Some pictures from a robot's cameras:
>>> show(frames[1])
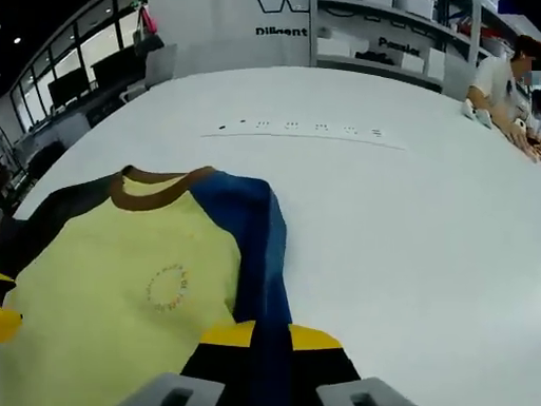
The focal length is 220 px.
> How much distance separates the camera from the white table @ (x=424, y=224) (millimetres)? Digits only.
167
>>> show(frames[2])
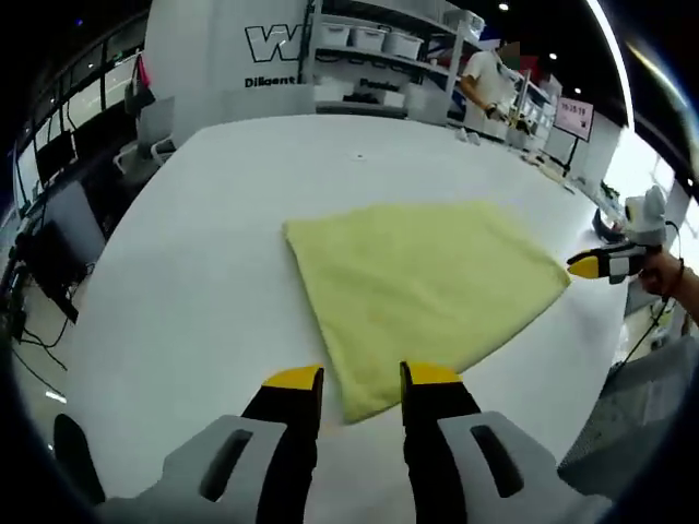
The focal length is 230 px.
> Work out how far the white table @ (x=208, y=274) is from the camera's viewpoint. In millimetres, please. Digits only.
198
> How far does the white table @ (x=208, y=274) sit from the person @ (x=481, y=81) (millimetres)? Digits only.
1718
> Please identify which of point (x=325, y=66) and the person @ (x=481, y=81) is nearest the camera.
person @ (x=481, y=81)
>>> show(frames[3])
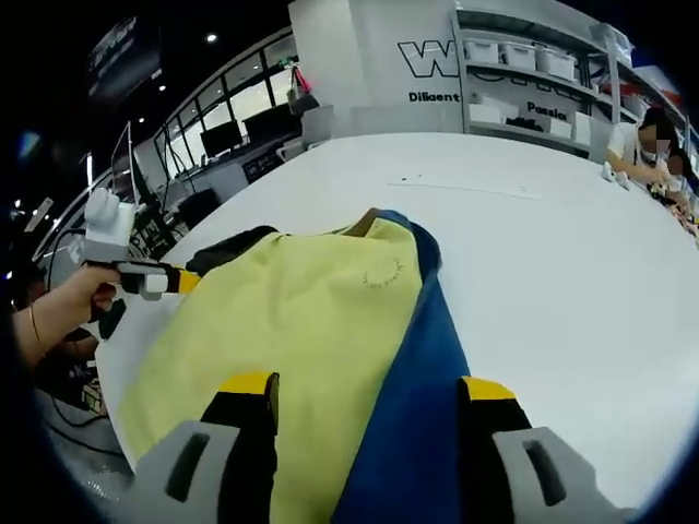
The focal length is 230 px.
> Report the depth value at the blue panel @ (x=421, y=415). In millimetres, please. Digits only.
101
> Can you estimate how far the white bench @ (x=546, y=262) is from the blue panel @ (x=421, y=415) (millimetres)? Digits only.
214
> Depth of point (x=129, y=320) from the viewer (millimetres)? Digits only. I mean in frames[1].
114
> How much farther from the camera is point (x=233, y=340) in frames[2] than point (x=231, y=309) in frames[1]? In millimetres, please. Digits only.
40
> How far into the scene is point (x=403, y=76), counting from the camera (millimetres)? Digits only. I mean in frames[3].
1744
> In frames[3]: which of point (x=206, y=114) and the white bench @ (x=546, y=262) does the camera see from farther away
point (x=206, y=114)
